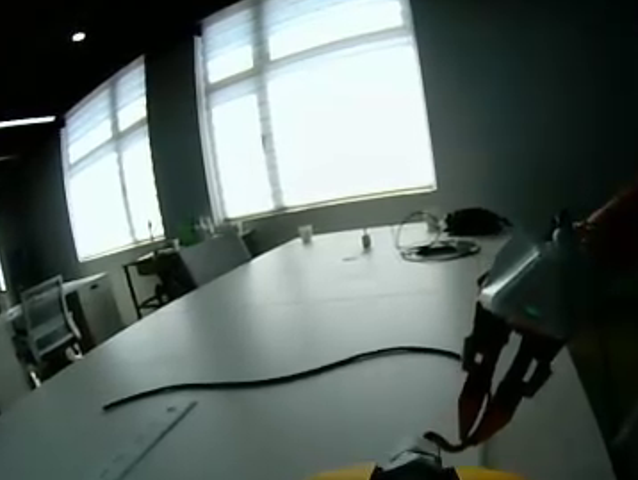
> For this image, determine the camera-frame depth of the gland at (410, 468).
3.9 in
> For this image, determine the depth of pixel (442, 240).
54.8 in
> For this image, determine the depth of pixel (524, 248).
9.2 in
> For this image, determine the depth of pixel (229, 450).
16.3 in
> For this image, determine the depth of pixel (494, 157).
84.5 in
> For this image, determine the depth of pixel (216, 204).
128.9 in
